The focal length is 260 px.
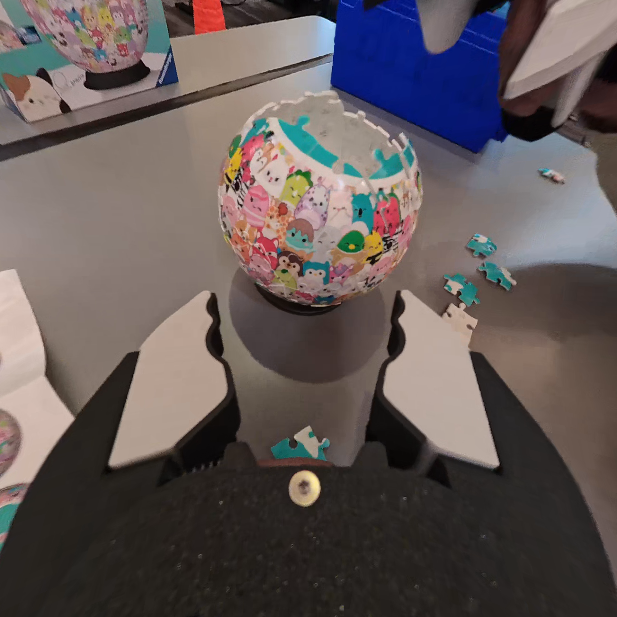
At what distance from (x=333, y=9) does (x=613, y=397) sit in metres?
3.499

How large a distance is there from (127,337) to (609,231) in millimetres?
574

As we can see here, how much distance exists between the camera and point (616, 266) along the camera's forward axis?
0.314m

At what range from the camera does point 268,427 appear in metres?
0.170

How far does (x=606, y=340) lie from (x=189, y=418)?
373 mm

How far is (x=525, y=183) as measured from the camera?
376 millimetres

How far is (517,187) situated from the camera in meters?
0.366

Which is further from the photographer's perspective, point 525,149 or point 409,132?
point 525,149

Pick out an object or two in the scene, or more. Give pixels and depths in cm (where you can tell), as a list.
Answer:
- puzzle box [83, 50]: 27.3 cm
- puzzle ball [317, 220]: 11.9 cm
- black stand [297, 306]
- blue bin [417, 67]: 35.4 cm

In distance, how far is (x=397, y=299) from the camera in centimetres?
11.8

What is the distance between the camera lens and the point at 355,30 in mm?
360

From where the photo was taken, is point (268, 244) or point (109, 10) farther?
point (109, 10)

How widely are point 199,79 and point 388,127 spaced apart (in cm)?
28.6

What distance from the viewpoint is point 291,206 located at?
0.118 metres

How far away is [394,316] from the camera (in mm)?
118

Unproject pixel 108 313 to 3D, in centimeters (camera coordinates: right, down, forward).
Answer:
(-14.7, 0.3, 19.0)

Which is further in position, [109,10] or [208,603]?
[109,10]

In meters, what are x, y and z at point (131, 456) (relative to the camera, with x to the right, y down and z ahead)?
(-0.039, 0.033, 0.058)
